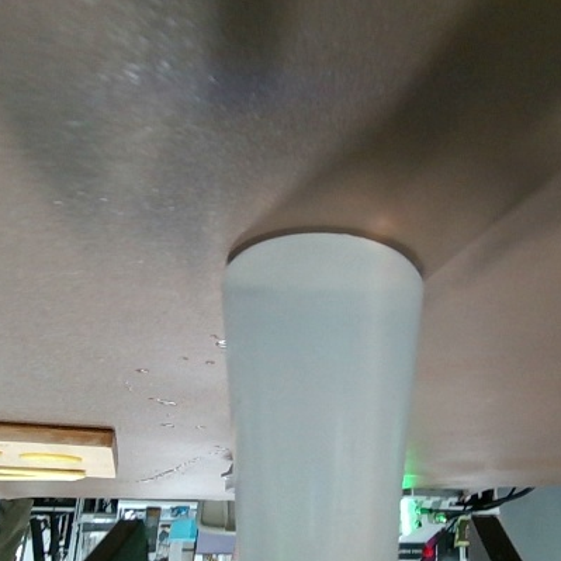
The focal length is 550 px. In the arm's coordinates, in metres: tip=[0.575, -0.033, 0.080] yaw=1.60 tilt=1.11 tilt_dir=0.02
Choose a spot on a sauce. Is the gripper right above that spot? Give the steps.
Sauce: pixel (324, 407)
Where the gripper would land: (310, 523)
Error right in the picture: about 0.003 m
Error up in the picture: about 0.012 m
Picture right, in the arm's axes = (cos(yaw), sin(yaw)) = (cos(1.60), sin(1.60)) = (-0.029, 1.000)
Picture up, in the arm's axes = (-sin(yaw), cos(yaw)) = (-1.000, -0.029)
Move = error right * picture right + error up * picture up = 0.003 * (-0.029, 1.000) + 0.012 * (-1.000, -0.029) = (-0.012, 0.003) m
Target = tip + move = (0.575, -0.033) + (-0.012, 0.003) = (0.563, -0.030) m
Distance to move = sqrt((-0.012)^2 + 0.003^2) = 0.012 m
Lined up (within 0.02 m)? 0.012 < 0.02, so yes
